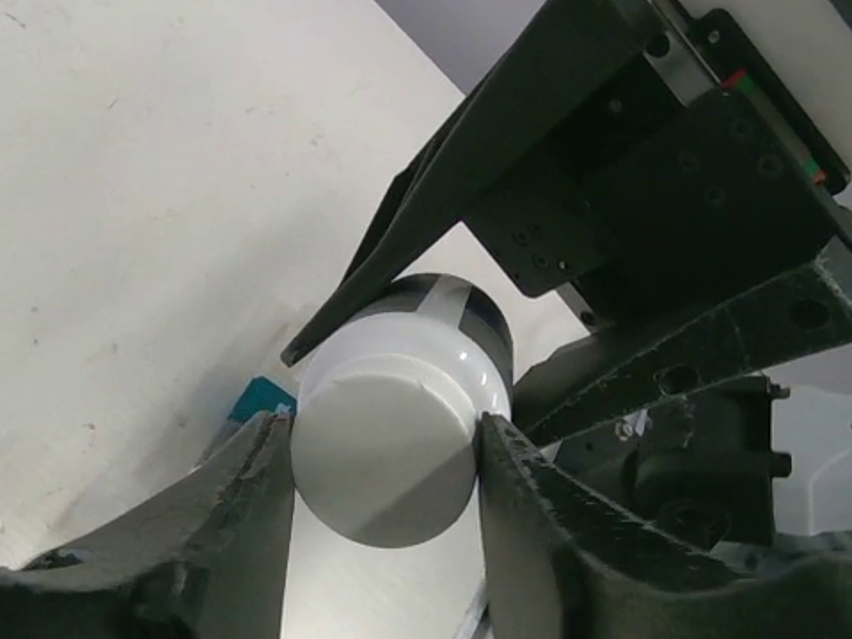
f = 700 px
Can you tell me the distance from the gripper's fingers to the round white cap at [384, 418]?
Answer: 14 mm.
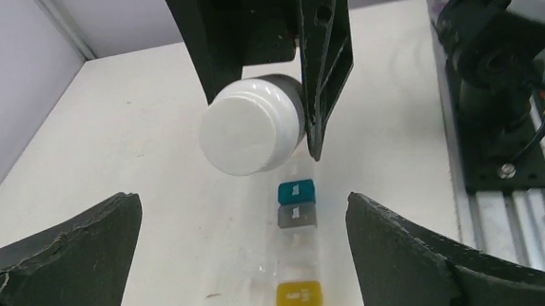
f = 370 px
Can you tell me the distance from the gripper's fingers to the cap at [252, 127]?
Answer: 39 mm.
